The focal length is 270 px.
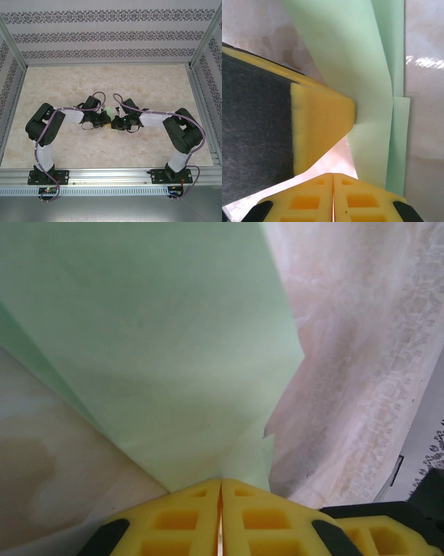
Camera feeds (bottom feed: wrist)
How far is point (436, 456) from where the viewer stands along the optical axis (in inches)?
21.15

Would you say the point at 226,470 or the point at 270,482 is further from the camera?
the point at 270,482

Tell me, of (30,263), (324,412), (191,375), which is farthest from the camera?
(324,412)

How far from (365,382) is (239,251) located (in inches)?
6.05

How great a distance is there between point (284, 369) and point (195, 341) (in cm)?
4.6

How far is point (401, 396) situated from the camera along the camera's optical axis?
0.31m

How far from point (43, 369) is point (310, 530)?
0.205 ft

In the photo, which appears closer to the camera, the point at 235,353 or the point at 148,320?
the point at 148,320

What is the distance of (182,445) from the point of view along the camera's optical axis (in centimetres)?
7.4

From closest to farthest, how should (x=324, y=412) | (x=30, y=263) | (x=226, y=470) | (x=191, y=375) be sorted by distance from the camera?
(x=30, y=263)
(x=191, y=375)
(x=226, y=470)
(x=324, y=412)

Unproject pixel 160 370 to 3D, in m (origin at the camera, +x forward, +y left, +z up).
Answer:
(0.061, 0.013, 0.005)

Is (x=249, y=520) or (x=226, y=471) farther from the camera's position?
(x=226, y=471)

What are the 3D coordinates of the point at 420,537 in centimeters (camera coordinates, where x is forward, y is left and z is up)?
(8.4, -6.3, -4.5)

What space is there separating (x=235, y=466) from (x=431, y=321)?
0.32 meters

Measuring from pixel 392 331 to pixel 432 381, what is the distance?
1.369 ft

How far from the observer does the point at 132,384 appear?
0.189 feet

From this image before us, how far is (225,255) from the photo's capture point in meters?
0.06

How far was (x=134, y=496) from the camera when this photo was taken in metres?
0.07

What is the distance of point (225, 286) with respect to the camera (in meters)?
0.07

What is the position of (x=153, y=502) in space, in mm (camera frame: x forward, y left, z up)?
(74, 17, -30)

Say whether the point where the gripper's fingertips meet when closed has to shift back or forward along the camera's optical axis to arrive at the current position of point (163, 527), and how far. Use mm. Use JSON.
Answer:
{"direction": "back", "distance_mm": 23}

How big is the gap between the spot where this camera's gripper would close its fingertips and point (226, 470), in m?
0.008

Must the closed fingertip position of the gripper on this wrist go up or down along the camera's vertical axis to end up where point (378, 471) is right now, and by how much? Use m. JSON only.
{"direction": "down", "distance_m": 0.079}

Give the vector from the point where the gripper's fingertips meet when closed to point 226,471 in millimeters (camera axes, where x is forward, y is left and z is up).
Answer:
(1, -2, 6)

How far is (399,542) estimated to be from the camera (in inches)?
3.29

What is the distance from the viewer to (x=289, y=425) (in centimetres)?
12.2

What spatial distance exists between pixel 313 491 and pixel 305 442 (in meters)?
0.06
